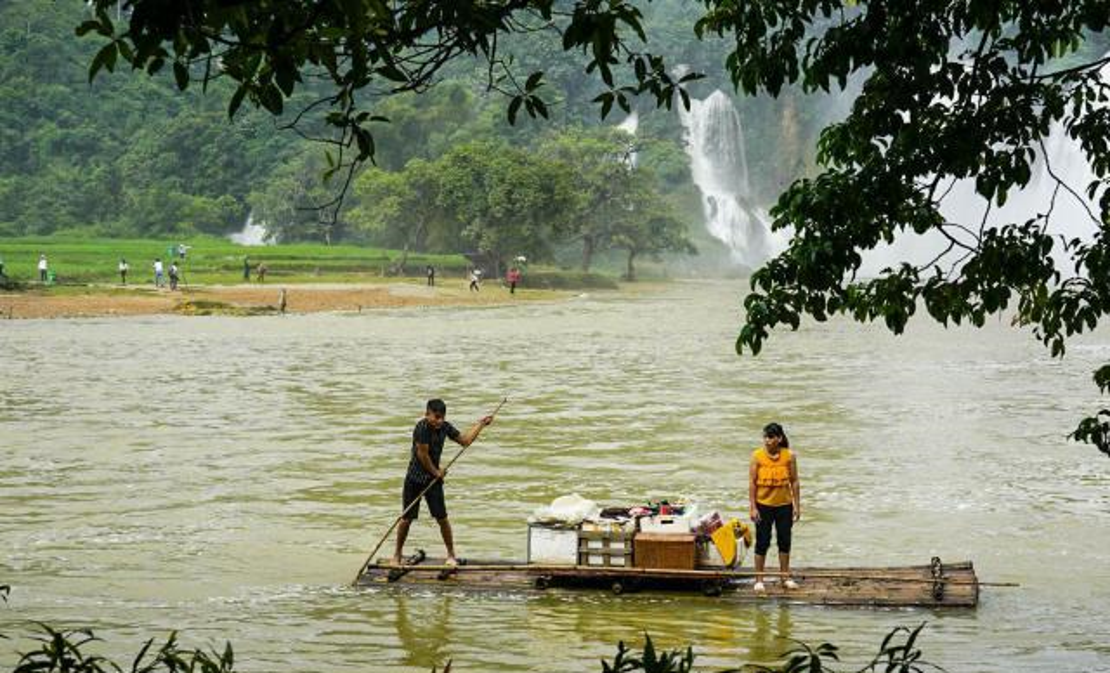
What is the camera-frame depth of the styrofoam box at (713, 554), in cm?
1324.2
